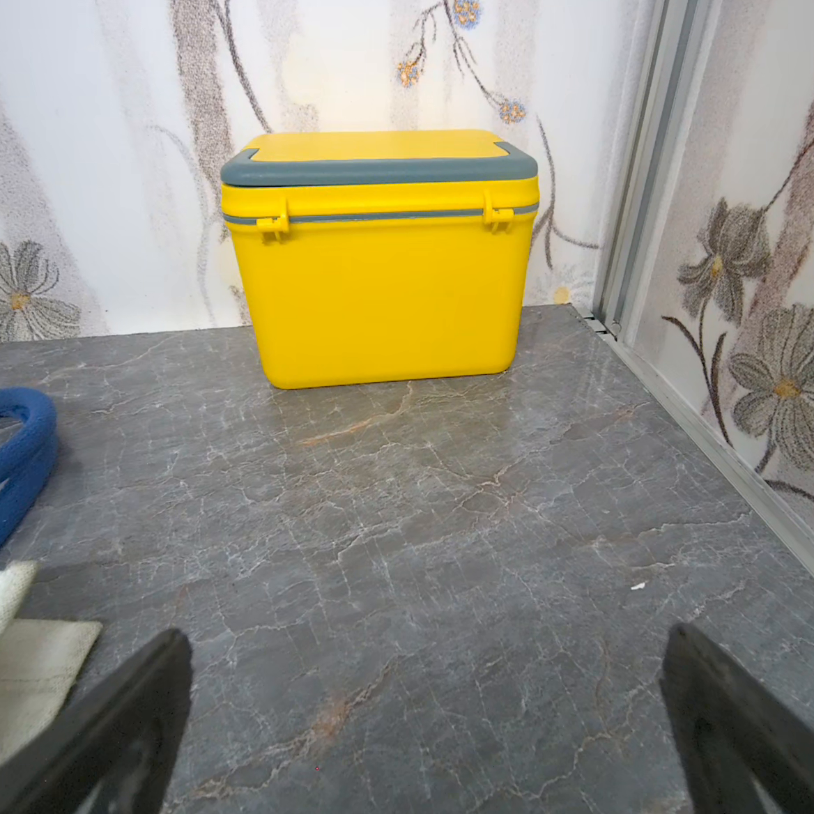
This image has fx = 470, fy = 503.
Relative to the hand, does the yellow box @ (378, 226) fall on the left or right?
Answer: left
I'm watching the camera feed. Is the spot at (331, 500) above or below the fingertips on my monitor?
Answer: above
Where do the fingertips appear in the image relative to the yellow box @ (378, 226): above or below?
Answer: below
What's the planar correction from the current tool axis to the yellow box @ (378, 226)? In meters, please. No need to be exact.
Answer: left by 0.03 and up by 0.04
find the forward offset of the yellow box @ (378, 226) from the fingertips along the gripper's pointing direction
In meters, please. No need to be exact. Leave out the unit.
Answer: 0.26
